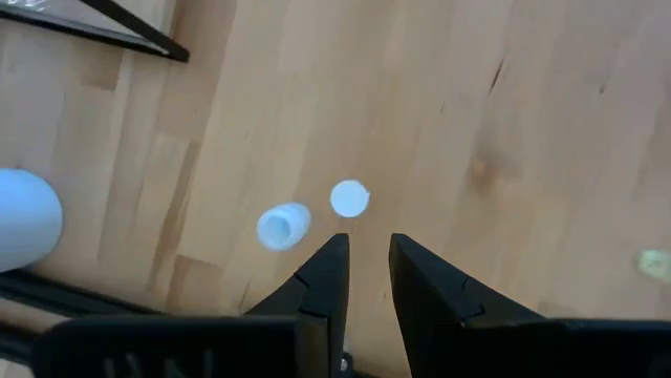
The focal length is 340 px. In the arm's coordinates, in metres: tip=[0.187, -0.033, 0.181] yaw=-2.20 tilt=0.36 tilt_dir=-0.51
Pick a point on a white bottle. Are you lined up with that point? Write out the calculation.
White bottle: at (31, 210)
Where the gripper would land: (360, 215)
Error right in the picture ≈ -0.294 m
Error up in the picture ≈ 0.005 m
Picture right, in the arm's axes = (cos(yaw), sin(yaw)) = (cos(-2.20), sin(-2.20)) = (-0.589, -0.808)
Picture up, in the arm's axes = (-sin(yaw), cos(yaw)) = (0.808, -0.589)
Move = error right × picture right + error up × picture up = -0.294 × (-0.589, -0.808) + 0.005 × (0.808, -0.589) = (0.177, 0.235) m
Goal = tip + move = (0.187, -0.033) + (0.177, 0.235) = (0.364, 0.202) m
Distance to move = √(0.177² + 0.235²) = 0.294 m
Lined up (within 0.02 m)? 0.294 ≥ 0.02, so no
